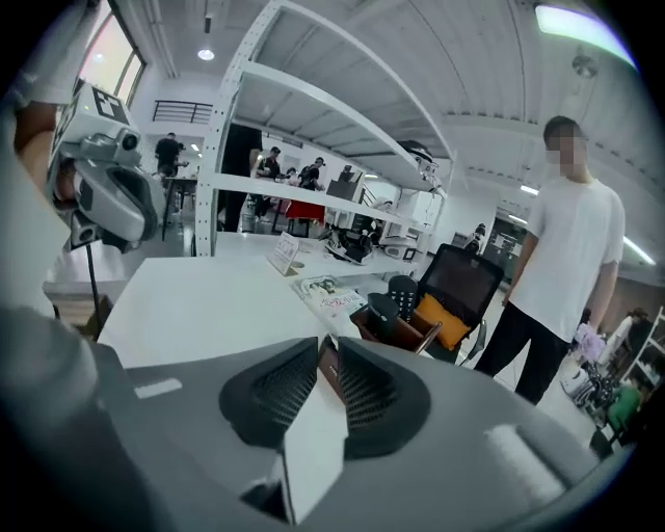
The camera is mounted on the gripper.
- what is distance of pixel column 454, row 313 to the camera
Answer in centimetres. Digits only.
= 81.9
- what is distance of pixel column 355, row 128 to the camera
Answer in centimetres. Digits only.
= 70.7
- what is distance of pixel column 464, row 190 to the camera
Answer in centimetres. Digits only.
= 371.1
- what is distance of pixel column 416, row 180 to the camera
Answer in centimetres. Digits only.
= 125.6
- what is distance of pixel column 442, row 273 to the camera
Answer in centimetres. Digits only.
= 96.3
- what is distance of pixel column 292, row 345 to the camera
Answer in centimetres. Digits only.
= 8.8
